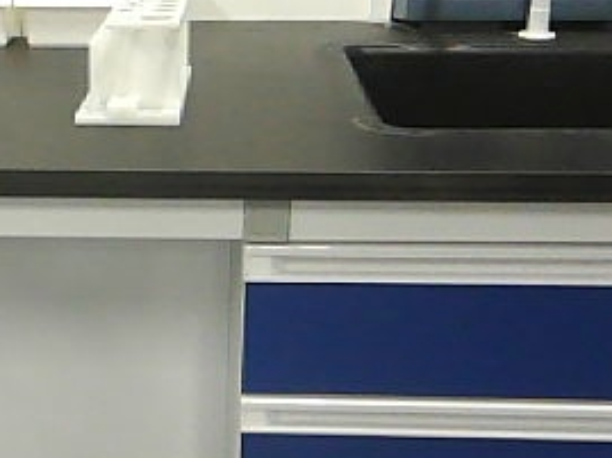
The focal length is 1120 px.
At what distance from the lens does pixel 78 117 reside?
1.043 meters

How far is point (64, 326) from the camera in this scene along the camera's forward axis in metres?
1.335

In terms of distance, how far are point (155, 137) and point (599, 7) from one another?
77.2 centimetres

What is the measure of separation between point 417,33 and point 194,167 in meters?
0.670

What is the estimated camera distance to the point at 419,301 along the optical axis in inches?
38.60

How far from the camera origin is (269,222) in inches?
37.26

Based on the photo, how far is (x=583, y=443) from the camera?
3.386ft

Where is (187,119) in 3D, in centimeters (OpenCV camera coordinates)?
(-11.1, -10.4, 106.5)

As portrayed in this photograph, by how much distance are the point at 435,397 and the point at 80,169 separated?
36.9cm

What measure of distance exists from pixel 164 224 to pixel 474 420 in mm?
326

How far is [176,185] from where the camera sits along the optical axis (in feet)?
3.015

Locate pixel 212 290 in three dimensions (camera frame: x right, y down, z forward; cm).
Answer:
(-11.0, 7.3, 133.4)

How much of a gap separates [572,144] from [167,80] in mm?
361

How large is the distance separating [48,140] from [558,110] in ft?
2.355

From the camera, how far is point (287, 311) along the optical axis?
97.5 centimetres

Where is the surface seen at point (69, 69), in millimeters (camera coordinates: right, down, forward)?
(-269, -183, 1273)

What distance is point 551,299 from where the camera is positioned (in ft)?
3.244

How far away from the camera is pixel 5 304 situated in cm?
132.1
